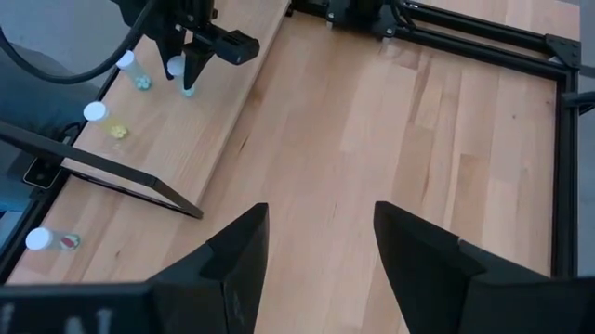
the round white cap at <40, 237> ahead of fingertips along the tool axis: 21.2 centimeters
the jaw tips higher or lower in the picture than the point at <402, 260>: higher
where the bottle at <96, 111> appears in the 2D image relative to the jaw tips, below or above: above
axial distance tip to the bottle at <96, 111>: 27.2 centimeters
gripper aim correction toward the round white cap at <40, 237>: left 32.2 centimeters / down 15.2 centimeters
